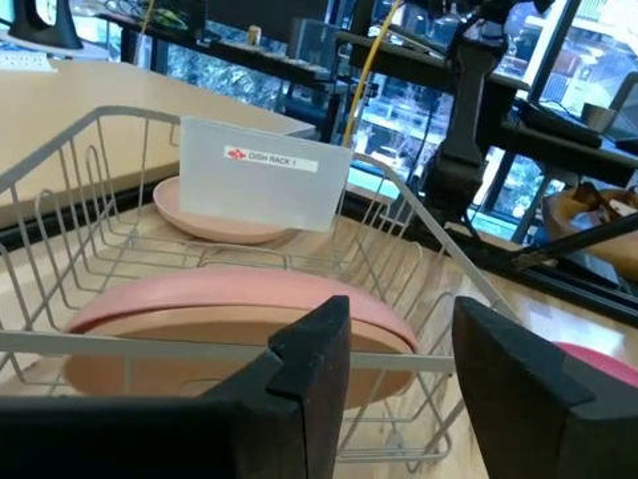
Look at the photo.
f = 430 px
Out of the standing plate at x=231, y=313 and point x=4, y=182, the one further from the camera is point x=4, y=182.
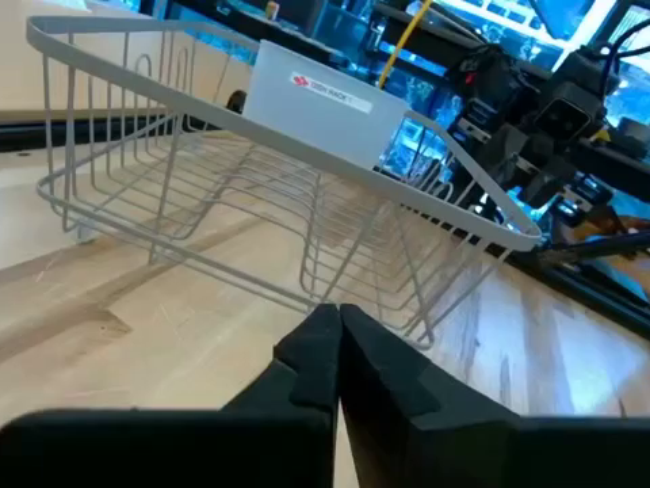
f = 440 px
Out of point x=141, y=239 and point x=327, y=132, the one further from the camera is point x=327, y=132.
